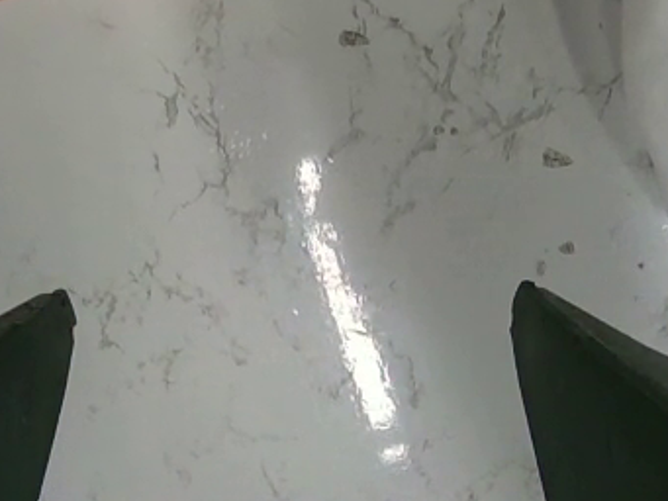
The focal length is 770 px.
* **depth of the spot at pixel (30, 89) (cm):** 28.7
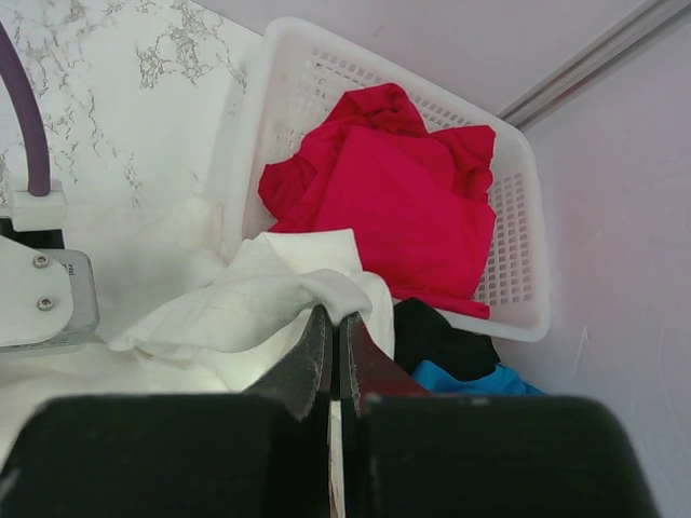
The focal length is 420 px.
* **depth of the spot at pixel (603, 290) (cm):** 39.9
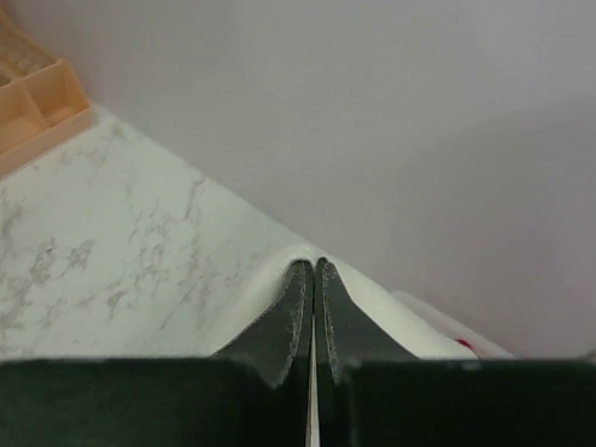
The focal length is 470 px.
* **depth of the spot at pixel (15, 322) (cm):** 58.1
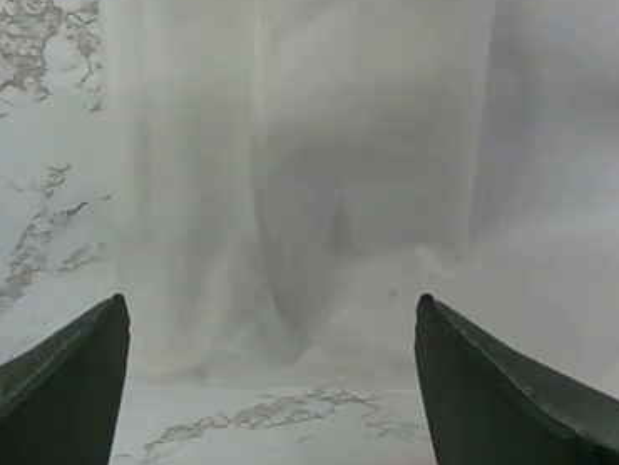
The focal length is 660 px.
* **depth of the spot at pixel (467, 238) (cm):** 18.7
